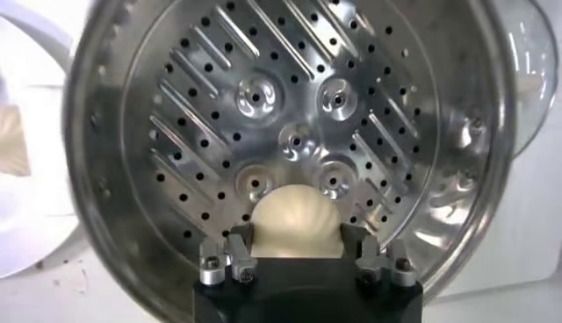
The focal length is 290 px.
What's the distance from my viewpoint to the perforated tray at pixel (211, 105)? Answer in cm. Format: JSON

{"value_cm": 22.7}

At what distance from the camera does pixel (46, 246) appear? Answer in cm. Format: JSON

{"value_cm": 35.3}

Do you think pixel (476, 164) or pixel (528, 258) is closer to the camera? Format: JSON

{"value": "pixel (476, 164)"}

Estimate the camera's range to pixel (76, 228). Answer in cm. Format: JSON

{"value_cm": 36.3}

